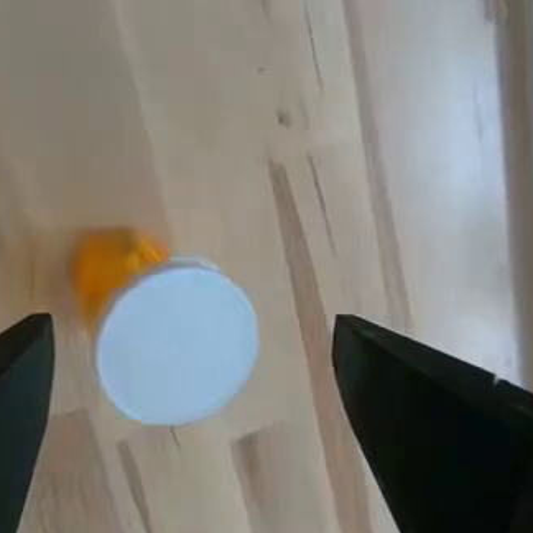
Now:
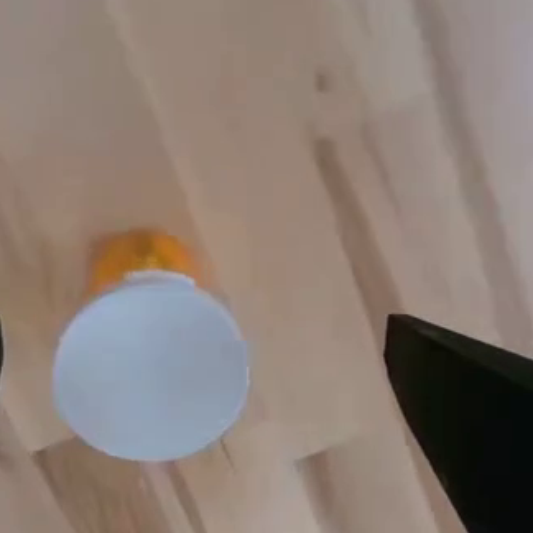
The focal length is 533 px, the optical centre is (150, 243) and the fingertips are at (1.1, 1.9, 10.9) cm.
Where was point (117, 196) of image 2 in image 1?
[102, 196]
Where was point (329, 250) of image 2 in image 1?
[274, 259]
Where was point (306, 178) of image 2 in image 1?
[261, 194]
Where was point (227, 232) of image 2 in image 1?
[193, 236]
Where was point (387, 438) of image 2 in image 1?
[305, 422]
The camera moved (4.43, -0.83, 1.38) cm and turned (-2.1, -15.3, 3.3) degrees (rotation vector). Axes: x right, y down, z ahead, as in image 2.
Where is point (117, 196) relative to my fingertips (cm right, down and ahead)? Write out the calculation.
Match in image 1: (102, 196)
Lens distortion: small
Without the rotation = (102, 196) rotated by (2.1, 15.3, -3.3) degrees = (242, 174)
Shift in x = 242 - 117 = 125 px
Pixels from centre = 242 - 150 = 92 px
Depth = (focal length * move right - pixels from centre * move ahead) / shift = (533 * 4.43 - 92 * 1.38) / 125 = (2361.19 - 126.96) / 125 = 2234.23 / 125 = 17.9 cm
Right of the camera = (x - centre x) * depth / focal length = (117 - 150) * 17.9 / 533 = -1.1 cm
Down from the camera = (y - centre y) * depth / focal length = (196 - 243) * 17.9 / 533 = -1.6 cm
Offset = (right, down, depth) - fingertips = (-1.1, -1.6, 17.9) - (1.1, 1.9, 10.9) = (-2.2, -3.5, 7.0) cm
Between the fingers? no
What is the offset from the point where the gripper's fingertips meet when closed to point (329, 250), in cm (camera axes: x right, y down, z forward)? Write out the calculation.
Match in image 1: (274, 259)
Lens distortion: small
Without the rotation = (274, 259) rotated by (2.1, 15.3, -3.3) degrees = (438, 228)
Shift in x = 438 - 329 = 109 px
Pixels from centre = 438 - 150 = 288 px
Depth = (focal length * move right - pixels from centre * move ahead) / shift = (533 * 4.43 - 288 * 1.38) / 109 = (2361.19 - 397.44) / 109 = 1963.75 / 109 = 18.0 cm
Right of the camera = (x - centre x) * depth / focal length = (329 - 150) * 18.0 / 533 = 6.0 cm
Down from the camera = (y - centre y) * depth / focal length = (250 - 243) * 18.0 / 533 = 0.2 cm
Offset = (right, down, depth) - fingertips = (6.0, 0.2, 18.0) - (1.1, 1.9, 10.9) = (4.9, -1.7, 7.1) cm
Between the fingers? no
